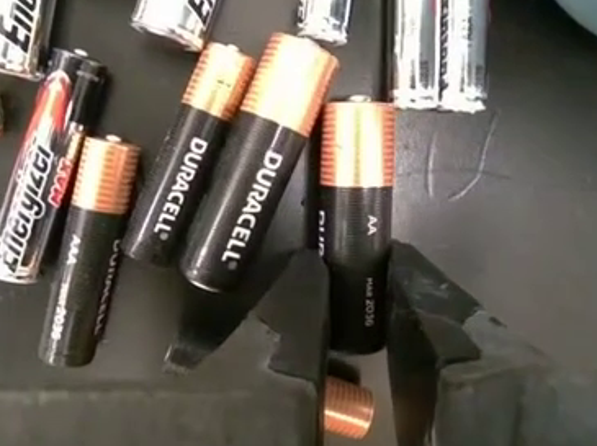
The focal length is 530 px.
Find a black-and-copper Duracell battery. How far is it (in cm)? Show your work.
Pixel: (177, 178)
Opposite edges: (142, 260), (235, 47)
Size in the image = √((235 − 142)² + (260 − 47)²) = 232 px
Real size ≈ 4.2 cm
Distance from the camera = focal length × real size / size in the image = 530 × 4.2 / 232 = 9.6 cm
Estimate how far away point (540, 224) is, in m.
0.116
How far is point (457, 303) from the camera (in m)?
0.078
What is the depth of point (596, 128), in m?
0.115
